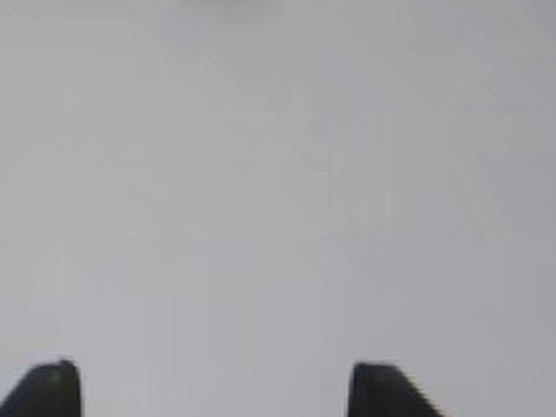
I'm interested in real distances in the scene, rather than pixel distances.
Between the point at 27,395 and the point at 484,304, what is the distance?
1.024ft

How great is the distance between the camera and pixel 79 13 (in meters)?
0.466

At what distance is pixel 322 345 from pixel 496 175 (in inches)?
4.51

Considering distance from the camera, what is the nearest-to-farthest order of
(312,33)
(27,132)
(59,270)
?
(59,270) < (27,132) < (312,33)

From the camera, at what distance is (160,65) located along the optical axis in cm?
45.2

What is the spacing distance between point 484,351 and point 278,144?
0.398 ft

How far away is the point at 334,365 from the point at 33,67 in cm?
19.2

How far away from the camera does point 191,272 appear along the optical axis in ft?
1.289

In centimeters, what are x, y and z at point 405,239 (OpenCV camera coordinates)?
(5.1, 1.3, 41.2)

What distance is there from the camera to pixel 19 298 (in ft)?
1.239

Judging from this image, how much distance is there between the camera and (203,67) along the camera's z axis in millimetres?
454

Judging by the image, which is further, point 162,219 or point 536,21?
point 536,21

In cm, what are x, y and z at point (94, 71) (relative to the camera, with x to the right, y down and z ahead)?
(-8.4, -6.2, 44.6)

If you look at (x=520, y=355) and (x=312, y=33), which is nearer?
(x=520, y=355)

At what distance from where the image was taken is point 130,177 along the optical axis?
0.415 meters

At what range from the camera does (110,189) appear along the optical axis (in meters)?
0.411

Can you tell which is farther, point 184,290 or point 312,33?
point 312,33

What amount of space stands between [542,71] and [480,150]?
2.35 inches

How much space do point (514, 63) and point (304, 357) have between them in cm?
18.6

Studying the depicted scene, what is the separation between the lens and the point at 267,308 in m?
0.387

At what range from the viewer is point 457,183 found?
0.431m

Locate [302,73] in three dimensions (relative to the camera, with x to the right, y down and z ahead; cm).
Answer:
(1.1, -6.2, 45.8)

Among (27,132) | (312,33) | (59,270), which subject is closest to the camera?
(59,270)
